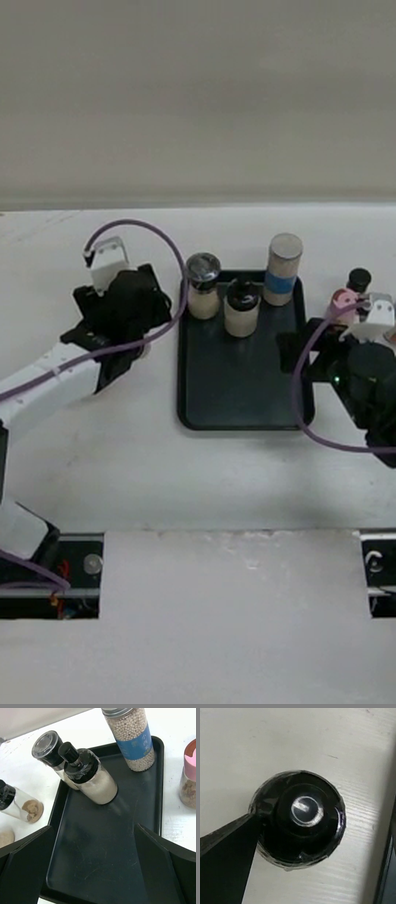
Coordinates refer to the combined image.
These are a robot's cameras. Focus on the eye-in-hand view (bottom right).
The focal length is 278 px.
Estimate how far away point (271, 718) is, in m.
0.278
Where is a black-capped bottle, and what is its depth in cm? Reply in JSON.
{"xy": [298, 817], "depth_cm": 15.1}
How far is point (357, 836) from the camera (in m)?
0.275
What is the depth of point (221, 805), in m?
0.257
